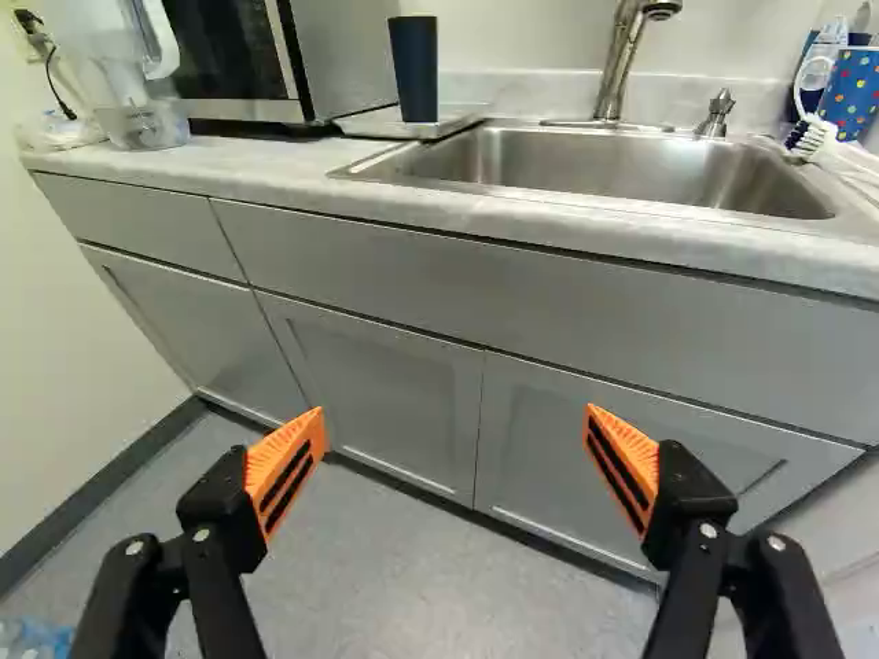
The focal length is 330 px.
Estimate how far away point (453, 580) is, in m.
0.798
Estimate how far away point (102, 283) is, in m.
0.737
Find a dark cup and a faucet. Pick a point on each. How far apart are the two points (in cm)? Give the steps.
Dark cup: at (414, 33), depth ≈ 51.0 cm
Faucet: at (618, 55), depth ≈ 54.5 cm
Difference in the image plane ≈ 34.2 cm
Depth difference = 54.5 − 51.0 = 3.5 cm
Straight-line distance = √(difference in the image plane² + depth difference²) = √(34.2² + 3.5²) = 34.4 cm
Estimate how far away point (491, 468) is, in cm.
64.8
